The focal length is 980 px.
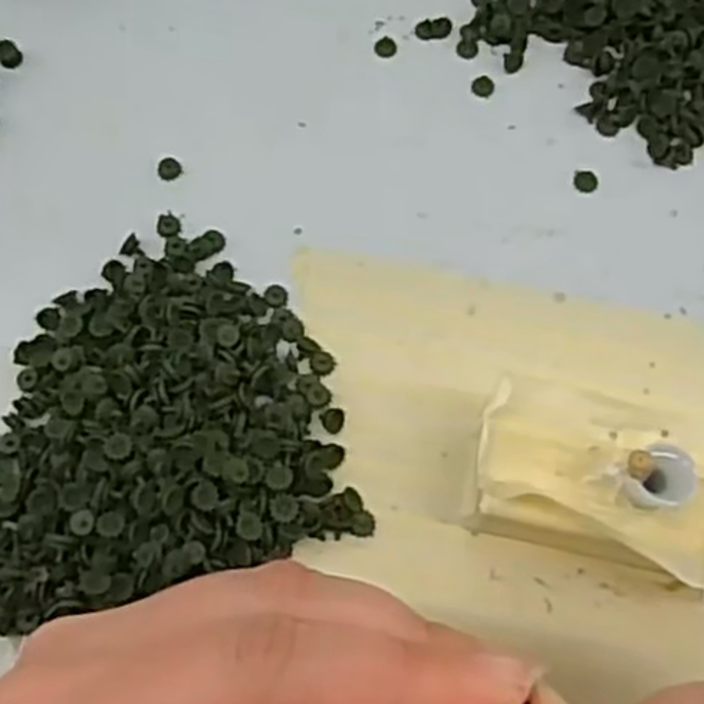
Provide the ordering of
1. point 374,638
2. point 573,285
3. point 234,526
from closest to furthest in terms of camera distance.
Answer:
point 374,638
point 234,526
point 573,285

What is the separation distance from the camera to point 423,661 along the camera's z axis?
16.4 centimetres

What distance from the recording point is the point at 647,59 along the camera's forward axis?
11.63 inches

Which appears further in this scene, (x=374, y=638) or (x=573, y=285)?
(x=573, y=285)

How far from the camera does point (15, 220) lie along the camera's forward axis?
0.965 ft

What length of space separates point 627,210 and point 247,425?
0.131 m

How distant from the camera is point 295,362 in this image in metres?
0.279

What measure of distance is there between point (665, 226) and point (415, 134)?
0.082m

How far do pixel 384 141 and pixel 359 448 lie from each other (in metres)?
0.098

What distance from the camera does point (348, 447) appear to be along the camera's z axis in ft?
0.898

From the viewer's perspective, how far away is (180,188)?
0.297m

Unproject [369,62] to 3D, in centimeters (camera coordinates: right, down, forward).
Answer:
(0.6, -9.4, 31.1)

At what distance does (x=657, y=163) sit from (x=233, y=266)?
13.4cm

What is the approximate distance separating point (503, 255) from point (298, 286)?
2.44 inches

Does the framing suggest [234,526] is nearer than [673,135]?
Yes

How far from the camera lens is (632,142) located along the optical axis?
0.980ft

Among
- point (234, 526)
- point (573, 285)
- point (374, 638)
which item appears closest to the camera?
point (374, 638)

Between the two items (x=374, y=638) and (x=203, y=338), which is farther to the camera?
(x=203, y=338)

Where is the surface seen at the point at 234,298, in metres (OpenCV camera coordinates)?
(-0.034, -0.016, 0.282)

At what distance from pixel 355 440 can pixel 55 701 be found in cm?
12.4

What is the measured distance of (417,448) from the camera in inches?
10.79

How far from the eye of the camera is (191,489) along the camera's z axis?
0.257m

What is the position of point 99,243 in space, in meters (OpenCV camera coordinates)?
(-0.075, -0.033, 0.289)
